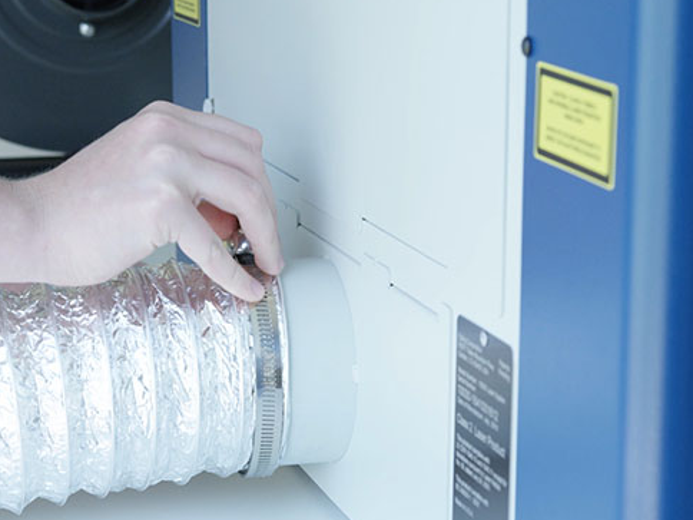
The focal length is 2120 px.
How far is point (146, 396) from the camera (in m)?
1.111
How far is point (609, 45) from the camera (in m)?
0.862
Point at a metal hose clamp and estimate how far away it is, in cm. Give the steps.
Location: (268, 367)
Edge pixels: (239, 232), (271, 473)
Apparent size = √((271 - 239)² + (473 - 232)²) = 243 px
Real size ≈ 13.0 cm
Depth = focal length × real size / apparent size = 2120 × 13.0 / 243 = 113.4 cm
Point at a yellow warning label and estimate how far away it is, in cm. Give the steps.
Location: (576, 123)
Edge pixels: (554, 66), (604, 188)
Apparent size = √((604 - 554)² + (188 - 66)²) = 132 px
Real size ≈ 5.5 cm
Depth = focal length × real size / apparent size = 2120 × 5.5 / 132 = 88.3 cm
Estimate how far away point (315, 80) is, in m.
1.173
